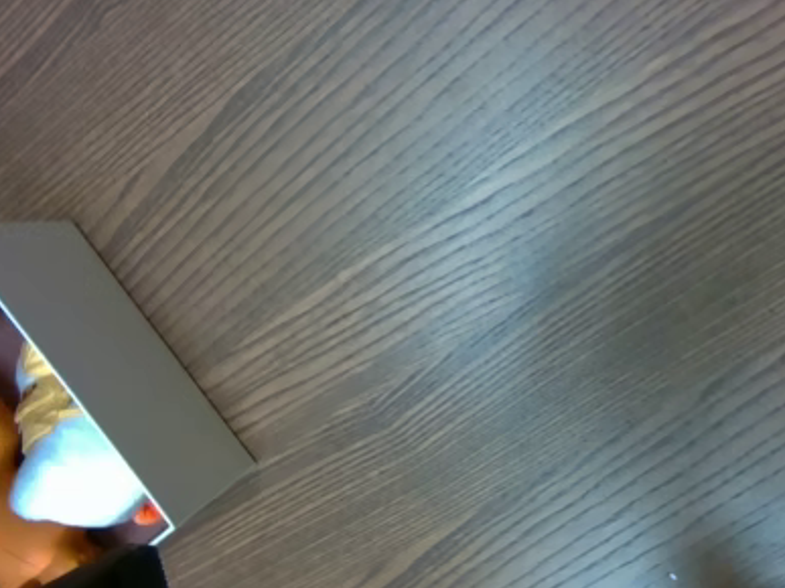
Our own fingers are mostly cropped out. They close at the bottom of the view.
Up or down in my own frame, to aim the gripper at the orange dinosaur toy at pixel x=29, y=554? down
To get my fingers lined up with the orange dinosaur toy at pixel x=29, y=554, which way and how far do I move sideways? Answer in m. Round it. 0.26 m left
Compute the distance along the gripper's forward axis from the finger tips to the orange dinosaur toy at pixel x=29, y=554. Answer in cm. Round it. 23 cm
